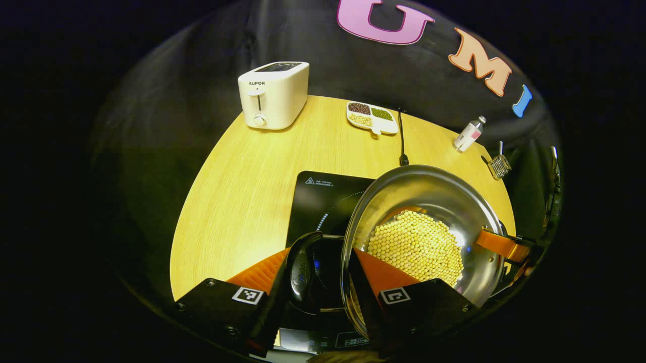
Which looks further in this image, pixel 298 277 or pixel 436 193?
pixel 436 193

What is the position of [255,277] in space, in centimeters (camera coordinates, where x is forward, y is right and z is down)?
(8.4, -4.5, 7.0)

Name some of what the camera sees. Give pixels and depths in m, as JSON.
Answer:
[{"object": "induction cooktop", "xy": [323, 194], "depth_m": 0.223}, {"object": "pot", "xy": [429, 201], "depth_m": 0.201}, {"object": "toaster", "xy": [273, 95], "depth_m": 0.263}, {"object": "table", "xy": [242, 176], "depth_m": 0.279}]

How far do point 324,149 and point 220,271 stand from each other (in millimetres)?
331

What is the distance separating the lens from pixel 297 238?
187mm

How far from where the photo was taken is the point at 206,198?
0.801 feet

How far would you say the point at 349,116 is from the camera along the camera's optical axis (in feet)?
1.317

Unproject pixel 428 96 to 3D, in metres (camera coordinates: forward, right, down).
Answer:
(0.424, 0.403, -0.380)

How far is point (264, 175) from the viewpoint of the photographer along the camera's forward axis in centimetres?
28.7

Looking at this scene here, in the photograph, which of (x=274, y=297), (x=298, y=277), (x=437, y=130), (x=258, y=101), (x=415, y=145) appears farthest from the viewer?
(x=437, y=130)

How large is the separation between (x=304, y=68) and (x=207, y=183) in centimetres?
36.5

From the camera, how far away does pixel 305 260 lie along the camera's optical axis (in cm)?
10.8

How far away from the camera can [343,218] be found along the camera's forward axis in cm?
20.7

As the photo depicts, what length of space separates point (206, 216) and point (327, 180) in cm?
22.2

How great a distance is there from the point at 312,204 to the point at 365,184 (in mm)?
87

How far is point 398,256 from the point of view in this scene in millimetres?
168

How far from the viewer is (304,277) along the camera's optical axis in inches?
3.78

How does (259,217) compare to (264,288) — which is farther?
(259,217)
